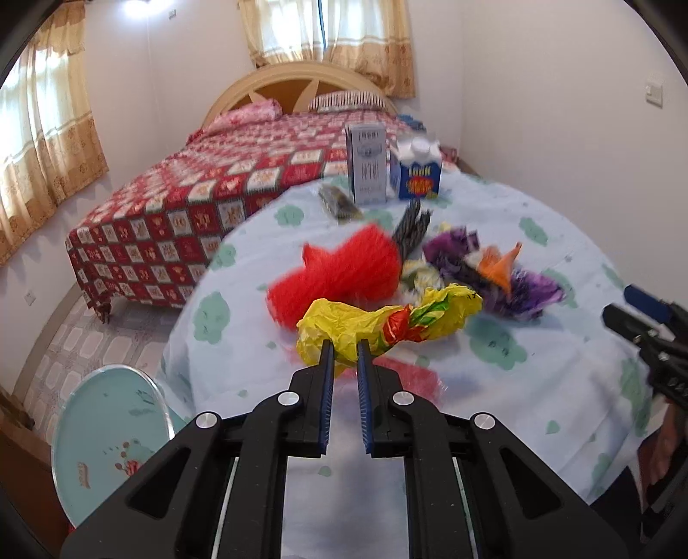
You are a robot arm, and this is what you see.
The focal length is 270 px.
please estimate depth for the surface at (263, 106)
Options: 116.4 centimetres | 185.5 centimetres
Answer: 185.5 centimetres
Estimate the camera's range to the surface at (119, 310).
Options: 115.0 centimetres | 240.8 centimetres | 504.2 centimetres
Answer: 115.0 centimetres
Depth to the surface at (295, 198), please.
Options: 43.9 centimetres | 91.3 centimetres | 190.0 centimetres | 21.1 centimetres
Answer: 43.9 centimetres
Estimate how far the surface at (440, 263) lies from the surface at (257, 155) in the physical scene.
Options: 783.4 centimetres | 360.6 centimetres | 166.0 centimetres | 76.4 centimetres
Answer: 76.4 centimetres
Which is nearest the camera out of the surface at (129, 327) and the surface at (291, 302)?
Options: the surface at (291, 302) | the surface at (129, 327)
Answer: the surface at (291, 302)
Estimate the distance from the camera to the surface at (257, 155).
Options: 110.5 centimetres | 76.0 centimetres
Answer: 76.0 centimetres
